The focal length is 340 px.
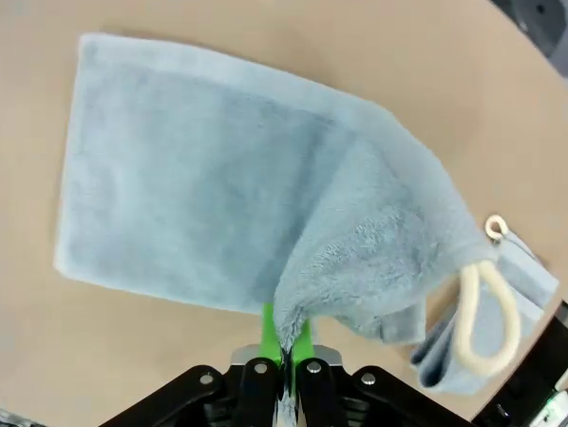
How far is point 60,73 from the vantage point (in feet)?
0.596

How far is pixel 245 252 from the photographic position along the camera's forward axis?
25.8cm

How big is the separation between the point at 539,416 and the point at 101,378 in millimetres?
1487

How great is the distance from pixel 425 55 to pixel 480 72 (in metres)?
0.060

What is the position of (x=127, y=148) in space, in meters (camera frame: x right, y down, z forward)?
(-0.104, -0.043, 0.211)

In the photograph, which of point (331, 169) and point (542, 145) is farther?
point (542, 145)

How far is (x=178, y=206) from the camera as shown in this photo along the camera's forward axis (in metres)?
0.234

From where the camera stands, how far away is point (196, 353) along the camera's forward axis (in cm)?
29.0

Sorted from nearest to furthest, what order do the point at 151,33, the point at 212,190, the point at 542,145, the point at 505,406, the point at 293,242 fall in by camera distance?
1. the point at 151,33
2. the point at 212,190
3. the point at 293,242
4. the point at 542,145
5. the point at 505,406

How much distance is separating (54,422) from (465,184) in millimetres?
531

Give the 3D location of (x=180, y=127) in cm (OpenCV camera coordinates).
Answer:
(-6.7, -5.6, 21.4)

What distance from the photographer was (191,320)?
27.4 centimetres

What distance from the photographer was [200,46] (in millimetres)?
198

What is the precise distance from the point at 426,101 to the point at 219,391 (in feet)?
0.797

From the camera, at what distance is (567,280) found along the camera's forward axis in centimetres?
39.3

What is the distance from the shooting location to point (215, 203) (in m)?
0.239

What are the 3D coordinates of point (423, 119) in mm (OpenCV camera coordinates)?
(108, -74, 247)

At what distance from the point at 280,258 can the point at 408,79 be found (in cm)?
16.8

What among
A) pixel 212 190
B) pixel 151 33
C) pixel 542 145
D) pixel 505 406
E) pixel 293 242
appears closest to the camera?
pixel 151 33

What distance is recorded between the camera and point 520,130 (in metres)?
0.270

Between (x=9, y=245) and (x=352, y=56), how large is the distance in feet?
0.987

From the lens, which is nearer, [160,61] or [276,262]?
[160,61]
